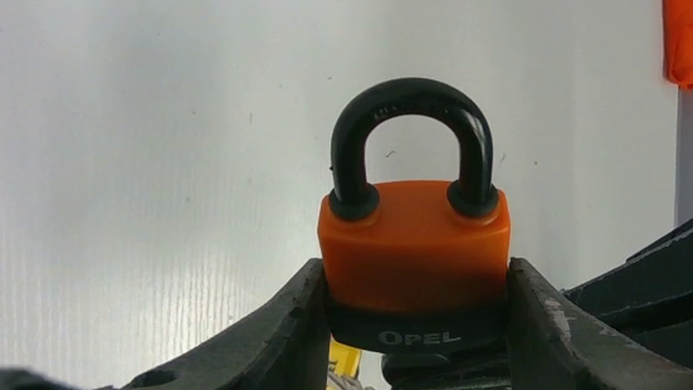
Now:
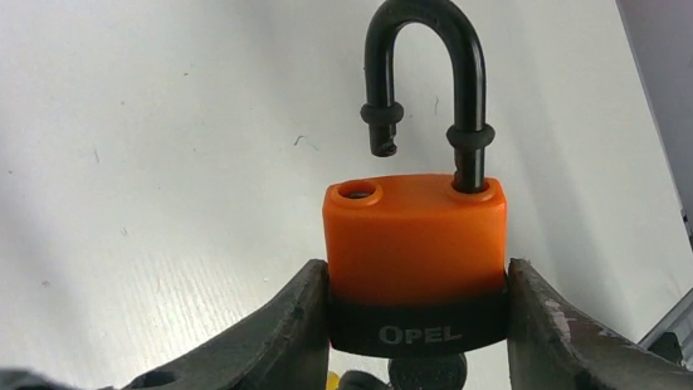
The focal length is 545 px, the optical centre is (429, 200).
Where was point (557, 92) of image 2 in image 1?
[601, 182]
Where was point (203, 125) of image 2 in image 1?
[327, 120]
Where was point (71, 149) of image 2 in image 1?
[236, 108]
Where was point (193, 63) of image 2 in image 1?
[337, 72]
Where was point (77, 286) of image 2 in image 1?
[206, 209]
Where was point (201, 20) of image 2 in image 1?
[354, 41]
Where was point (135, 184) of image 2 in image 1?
[268, 148]
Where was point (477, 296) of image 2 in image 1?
moved
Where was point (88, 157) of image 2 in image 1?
[245, 119]
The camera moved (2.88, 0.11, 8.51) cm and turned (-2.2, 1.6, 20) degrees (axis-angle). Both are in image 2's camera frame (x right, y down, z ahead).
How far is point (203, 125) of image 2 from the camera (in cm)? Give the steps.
Same point in image 1: (327, 120)
Lens distortion: small
With the camera's turn undone = (327, 120) rotated by (2.2, -1.6, -20) degrees = (286, 141)
Shift in x = 286 - 203 = 83 px
Pixels from centre = 286 - 429 = -143 px
Depth = (focal length · move right - pixels from centre · move ahead) / shift = (545 · 2.88 - (-143) · 8.51) / 83 = (1569.6 - (-1216.93)) / 83 = 2786.53 / 83 = 33.6 cm
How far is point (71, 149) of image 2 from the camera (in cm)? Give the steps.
Same point in image 1: (236, 108)
Lens distortion: small
With the camera's turn undone = (236, 108) rotated by (2.2, -1.6, -20) degrees = (194, 161)
Shift in x = 194 - 71 = 123 px
Pixels from centre = 194 - 429 = -235 px
Depth = (focal length · move right - pixels from centre · move ahead) / shift = (545 · 2.88 - (-235) · 8.51) / 123 = (1569.6 - (-1999.85)) / 123 = 3569.45 / 123 = 29.0 cm
